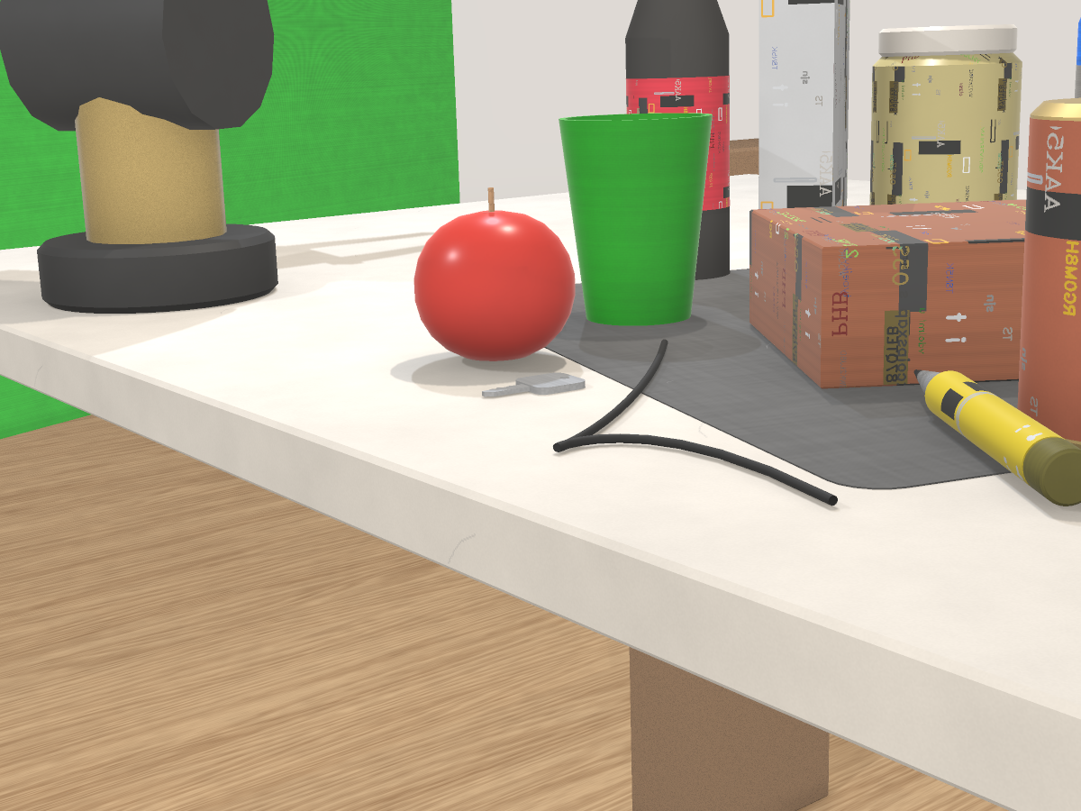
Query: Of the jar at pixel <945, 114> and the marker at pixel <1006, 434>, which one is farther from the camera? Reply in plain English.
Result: That would be the jar.
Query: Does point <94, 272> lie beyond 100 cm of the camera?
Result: No.
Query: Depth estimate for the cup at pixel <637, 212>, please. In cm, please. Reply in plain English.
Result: The camera is 71.3 cm from the cup at pixel <637, 212>.
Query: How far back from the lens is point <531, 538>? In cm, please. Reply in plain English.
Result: The camera is 44.0 cm from point <531, 538>.
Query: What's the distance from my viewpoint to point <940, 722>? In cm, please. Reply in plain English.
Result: Somewhere near 32.9 cm.
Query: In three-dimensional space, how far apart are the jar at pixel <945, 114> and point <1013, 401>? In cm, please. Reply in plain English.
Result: Roughly 29.1 cm in a straight line.
